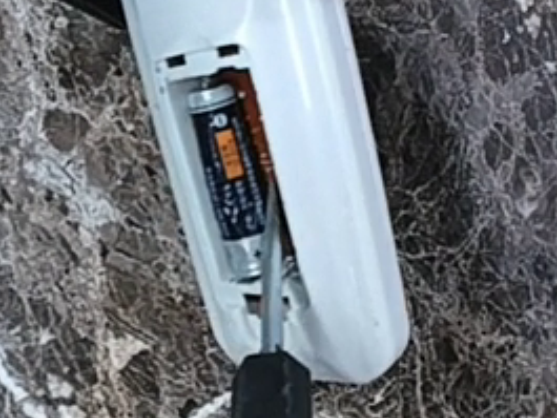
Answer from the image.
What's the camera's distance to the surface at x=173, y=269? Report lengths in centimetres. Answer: About 26.6 cm
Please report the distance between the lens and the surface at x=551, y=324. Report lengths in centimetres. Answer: About 30.1 cm
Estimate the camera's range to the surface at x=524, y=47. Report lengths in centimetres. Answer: About 29.7 cm
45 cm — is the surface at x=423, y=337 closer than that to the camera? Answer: Yep
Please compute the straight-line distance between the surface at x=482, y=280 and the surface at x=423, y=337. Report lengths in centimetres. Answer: About 3.5 cm
